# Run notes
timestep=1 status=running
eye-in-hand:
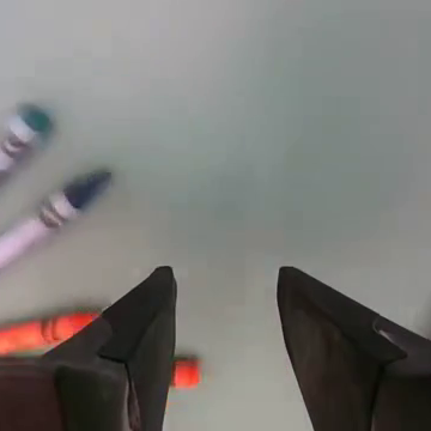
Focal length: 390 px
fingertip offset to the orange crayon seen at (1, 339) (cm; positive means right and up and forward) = -8, -3, 1
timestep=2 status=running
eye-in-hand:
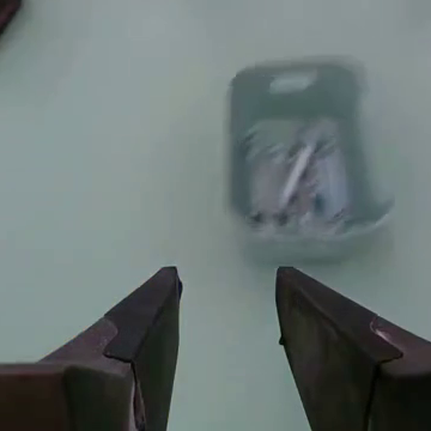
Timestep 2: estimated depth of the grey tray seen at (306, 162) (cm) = 30
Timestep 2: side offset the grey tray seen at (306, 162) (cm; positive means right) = 8
